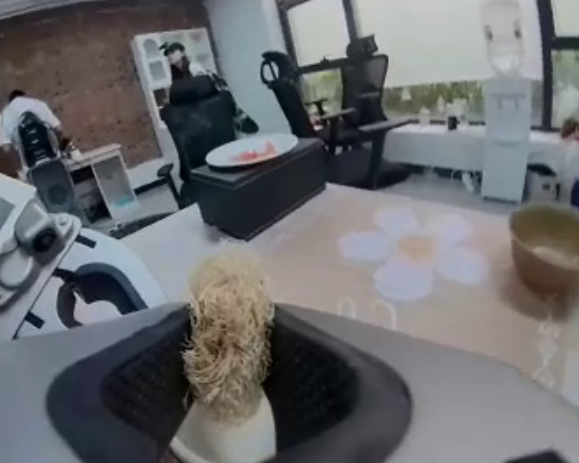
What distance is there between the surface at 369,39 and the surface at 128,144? 2.81 meters
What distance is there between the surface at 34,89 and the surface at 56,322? 3.25 meters
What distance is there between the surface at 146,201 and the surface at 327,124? 2.13 meters
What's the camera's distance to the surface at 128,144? 2.63 meters
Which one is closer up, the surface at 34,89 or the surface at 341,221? the surface at 341,221
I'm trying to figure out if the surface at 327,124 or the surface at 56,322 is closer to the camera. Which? the surface at 56,322
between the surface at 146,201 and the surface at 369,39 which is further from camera the surface at 146,201
